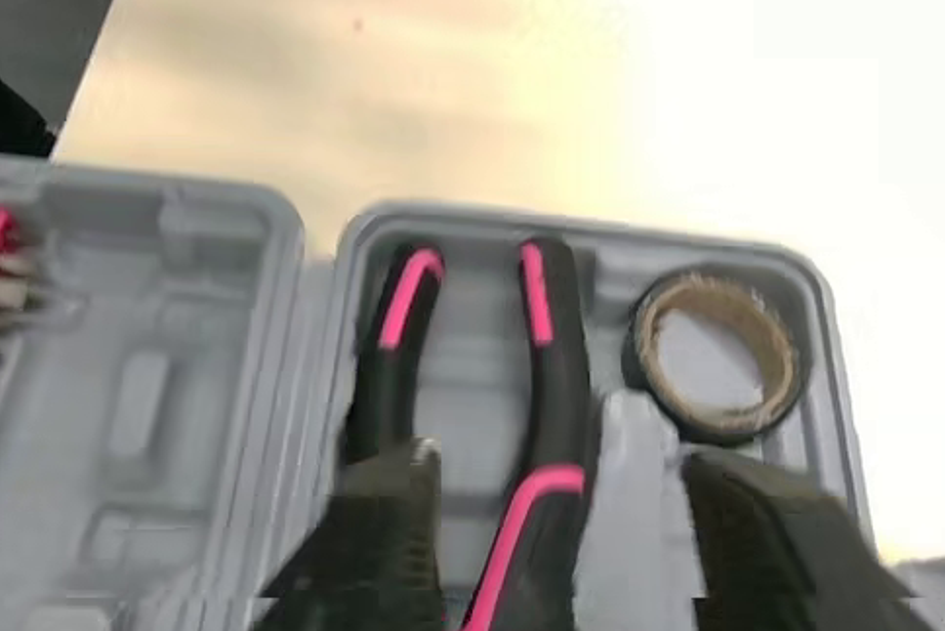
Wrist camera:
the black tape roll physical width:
4 cm
